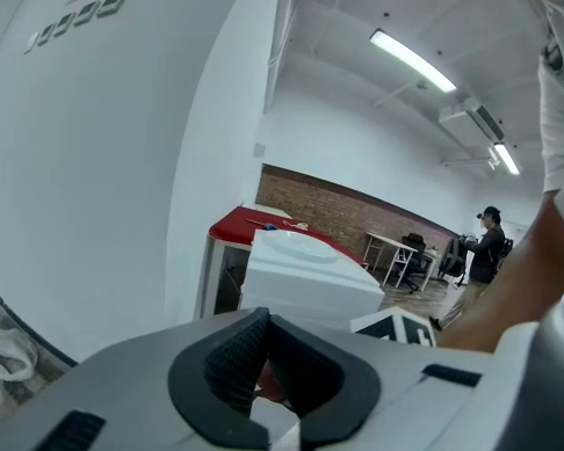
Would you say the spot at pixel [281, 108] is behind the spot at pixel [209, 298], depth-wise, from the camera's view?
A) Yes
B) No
A)

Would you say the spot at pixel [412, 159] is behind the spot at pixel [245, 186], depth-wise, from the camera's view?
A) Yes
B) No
A)

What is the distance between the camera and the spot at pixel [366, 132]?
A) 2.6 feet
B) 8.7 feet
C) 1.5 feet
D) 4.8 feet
B)

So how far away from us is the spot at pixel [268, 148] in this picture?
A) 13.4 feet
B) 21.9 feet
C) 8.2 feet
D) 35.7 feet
C)

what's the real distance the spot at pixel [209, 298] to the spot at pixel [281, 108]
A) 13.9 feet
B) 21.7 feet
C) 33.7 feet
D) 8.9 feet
D)

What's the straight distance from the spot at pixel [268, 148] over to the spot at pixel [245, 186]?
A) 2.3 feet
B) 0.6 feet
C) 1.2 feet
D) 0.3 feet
A)

